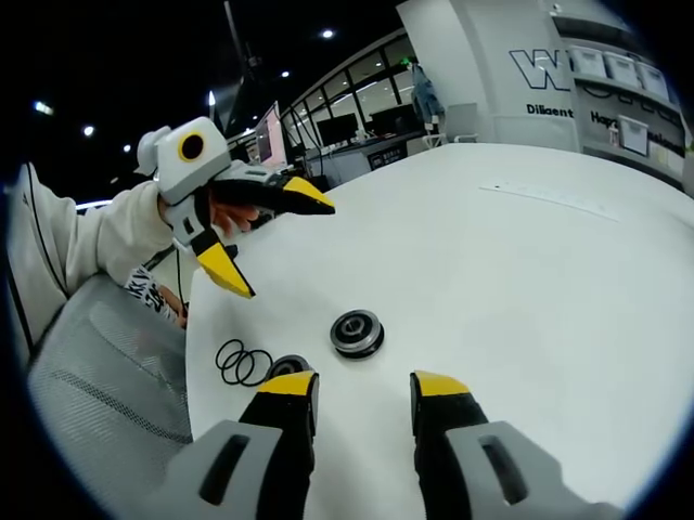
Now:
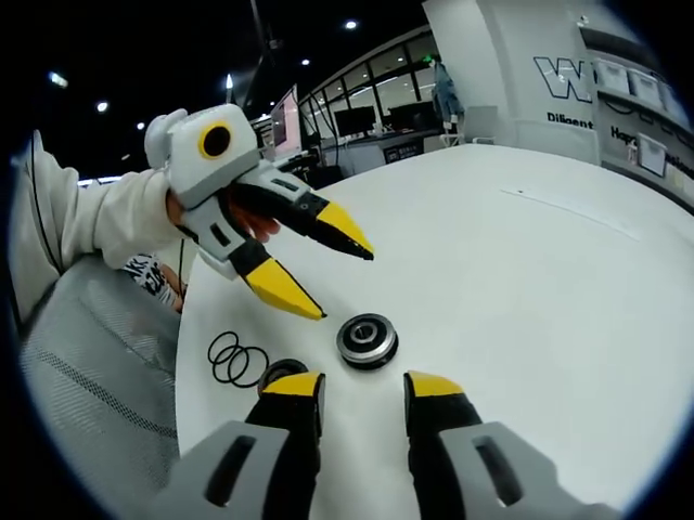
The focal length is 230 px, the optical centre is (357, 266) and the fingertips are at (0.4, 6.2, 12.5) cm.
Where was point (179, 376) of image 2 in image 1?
[190, 383]
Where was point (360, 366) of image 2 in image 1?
[351, 355]
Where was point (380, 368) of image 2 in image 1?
[369, 356]
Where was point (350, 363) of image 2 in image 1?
[342, 353]
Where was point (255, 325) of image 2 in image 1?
[257, 329]
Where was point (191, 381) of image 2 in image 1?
[202, 386]
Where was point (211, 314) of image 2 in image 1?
[215, 324]
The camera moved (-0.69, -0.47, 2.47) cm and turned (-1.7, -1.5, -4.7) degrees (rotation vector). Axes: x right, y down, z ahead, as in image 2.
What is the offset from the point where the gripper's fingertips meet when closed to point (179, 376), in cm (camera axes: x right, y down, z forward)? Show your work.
In image 1: (190, 383)
Lens distortion: too large to triangulate
Estimated depth ≈ 17.1 cm
Right of the camera ≈ -19.4 cm
Down from the camera ≈ 12.0 cm
From the fingertips = (right, down, depth) - fingertips = (-19.4, 12.0, 17.1) - (0.4, 6.2, 12.5) = (-19.8, 5.8, 4.6) cm
Would the fingertips close on that exact spot? no
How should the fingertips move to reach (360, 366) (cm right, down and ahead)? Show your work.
In image 1: (351, 355)
Lens distortion: too large to triangulate
Estimated depth ≈ 14.6 cm
Right of the camera ≈ 0.2 cm
Down from the camera ≈ 6.9 cm
From the fingertips = (right, down, depth) - fingertips = (0.2, 6.9, 14.6) - (0.4, 6.2, 12.5) = (-0.2, 0.7, 2.1) cm
Would the fingertips close on that exact spot? no
